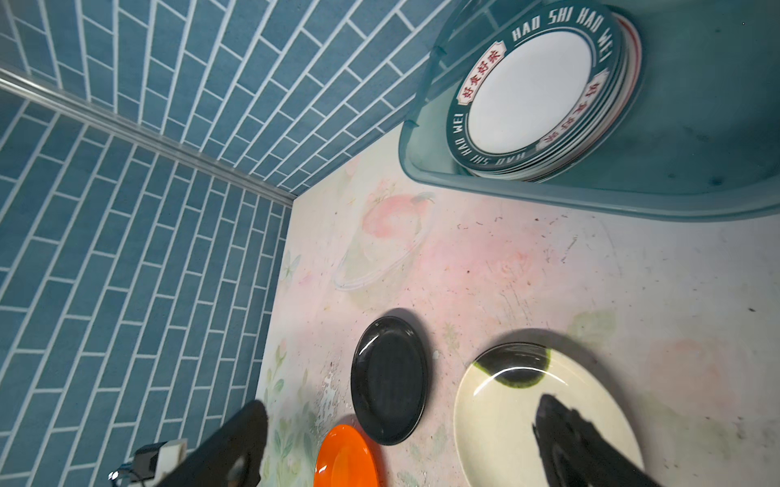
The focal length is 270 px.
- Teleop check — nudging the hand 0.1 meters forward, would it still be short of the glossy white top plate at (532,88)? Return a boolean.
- True
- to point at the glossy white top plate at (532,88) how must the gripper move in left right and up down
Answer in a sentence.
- The offset is 0.157 meters right and 0.104 meters up.
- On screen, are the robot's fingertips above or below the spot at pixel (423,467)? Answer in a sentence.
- The robot's fingertips appear above the spot at pixel (423,467) in the shot.
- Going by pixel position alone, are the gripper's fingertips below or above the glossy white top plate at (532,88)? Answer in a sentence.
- The gripper's fingertips appear below the glossy white top plate at (532,88) in the frame.
